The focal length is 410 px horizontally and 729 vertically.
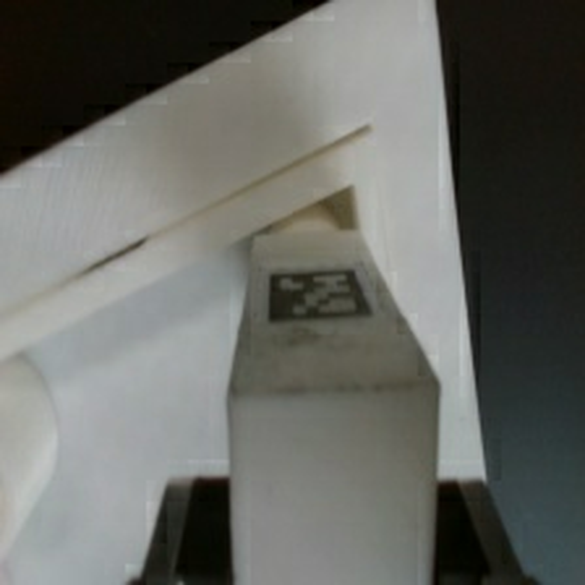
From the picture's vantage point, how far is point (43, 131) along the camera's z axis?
13.9 centimetres

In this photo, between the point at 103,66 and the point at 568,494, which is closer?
the point at 103,66

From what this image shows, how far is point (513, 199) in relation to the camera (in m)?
0.14

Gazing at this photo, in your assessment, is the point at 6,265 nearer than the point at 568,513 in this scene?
Yes

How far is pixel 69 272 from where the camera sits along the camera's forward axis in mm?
119

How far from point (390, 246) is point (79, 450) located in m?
0.12

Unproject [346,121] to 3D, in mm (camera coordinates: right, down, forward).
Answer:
(13, -25, 112)

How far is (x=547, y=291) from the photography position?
0.15 m

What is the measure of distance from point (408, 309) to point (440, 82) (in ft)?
0.12

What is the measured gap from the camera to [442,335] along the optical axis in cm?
12.1

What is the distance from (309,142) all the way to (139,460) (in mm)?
96

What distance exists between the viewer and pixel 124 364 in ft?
0.49

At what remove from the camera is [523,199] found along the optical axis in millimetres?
143

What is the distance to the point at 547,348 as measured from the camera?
0.15 meters

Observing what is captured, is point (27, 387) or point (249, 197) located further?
point (27, 387)

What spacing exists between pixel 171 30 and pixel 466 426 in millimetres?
116

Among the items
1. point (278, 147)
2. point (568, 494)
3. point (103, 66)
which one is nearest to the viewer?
point (278, 147)

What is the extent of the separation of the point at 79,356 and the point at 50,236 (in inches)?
1.57

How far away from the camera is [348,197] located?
0.381ft

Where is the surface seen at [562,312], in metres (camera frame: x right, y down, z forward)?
(0.096, 0.005, 0.150)

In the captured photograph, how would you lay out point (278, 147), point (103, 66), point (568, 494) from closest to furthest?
point (278, 147)
point (103, 66)
point (568, 494)

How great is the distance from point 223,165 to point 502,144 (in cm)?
9.4

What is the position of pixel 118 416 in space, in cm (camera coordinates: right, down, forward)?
(-6.6, 2.7, 15.3)
